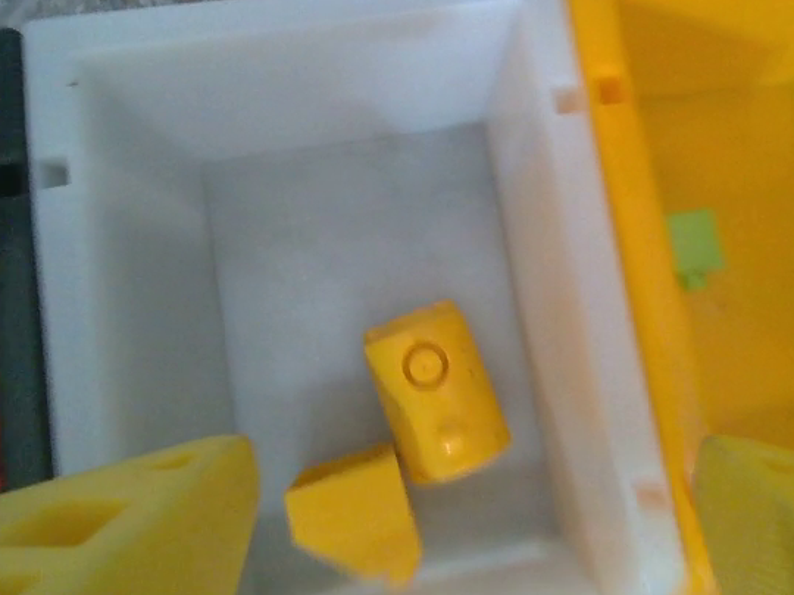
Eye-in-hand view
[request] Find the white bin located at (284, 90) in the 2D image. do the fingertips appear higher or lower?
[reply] lower
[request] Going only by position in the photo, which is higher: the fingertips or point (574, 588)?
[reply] the fingertips
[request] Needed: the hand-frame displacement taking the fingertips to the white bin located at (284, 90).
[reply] left: 0.051 m, up: 0.044 m, forward: 0.089 m
